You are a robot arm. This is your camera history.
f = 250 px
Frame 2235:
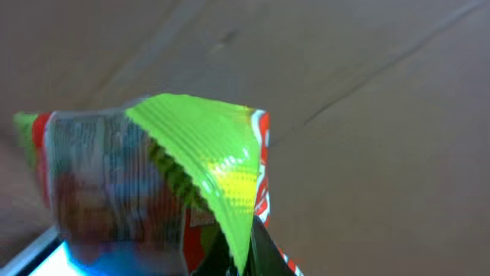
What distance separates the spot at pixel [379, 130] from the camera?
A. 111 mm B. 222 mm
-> B.
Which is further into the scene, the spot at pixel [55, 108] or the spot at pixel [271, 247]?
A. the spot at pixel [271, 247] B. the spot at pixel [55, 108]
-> B.
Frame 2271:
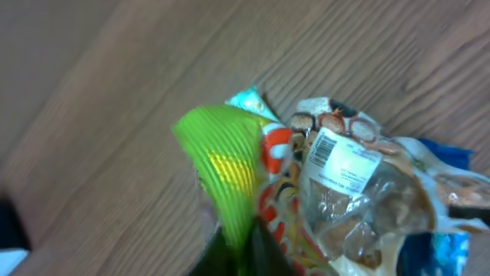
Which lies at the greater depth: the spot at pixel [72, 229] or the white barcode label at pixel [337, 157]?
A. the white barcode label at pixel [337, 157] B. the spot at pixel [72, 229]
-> B.
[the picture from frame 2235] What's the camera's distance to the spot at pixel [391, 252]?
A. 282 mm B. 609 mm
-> A.
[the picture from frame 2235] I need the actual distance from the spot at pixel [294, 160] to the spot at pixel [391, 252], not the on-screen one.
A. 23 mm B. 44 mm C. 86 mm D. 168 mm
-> D.
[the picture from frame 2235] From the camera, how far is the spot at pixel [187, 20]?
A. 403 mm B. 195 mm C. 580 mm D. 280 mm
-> B.
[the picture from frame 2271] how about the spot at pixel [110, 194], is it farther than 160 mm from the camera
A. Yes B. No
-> A.
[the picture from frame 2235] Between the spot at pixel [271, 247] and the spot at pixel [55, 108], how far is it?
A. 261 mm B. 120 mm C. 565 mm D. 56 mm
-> A.
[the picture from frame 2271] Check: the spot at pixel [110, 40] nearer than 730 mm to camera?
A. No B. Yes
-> B.
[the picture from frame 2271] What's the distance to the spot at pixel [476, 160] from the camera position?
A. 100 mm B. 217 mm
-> B.
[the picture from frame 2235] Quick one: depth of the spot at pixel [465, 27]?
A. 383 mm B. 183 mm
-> B.
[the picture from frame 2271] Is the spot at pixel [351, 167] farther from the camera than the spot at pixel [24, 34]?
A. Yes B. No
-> B.
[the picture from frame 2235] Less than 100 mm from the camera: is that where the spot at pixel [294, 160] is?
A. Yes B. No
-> B.
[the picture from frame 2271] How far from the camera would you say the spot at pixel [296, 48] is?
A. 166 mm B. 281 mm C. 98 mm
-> B.
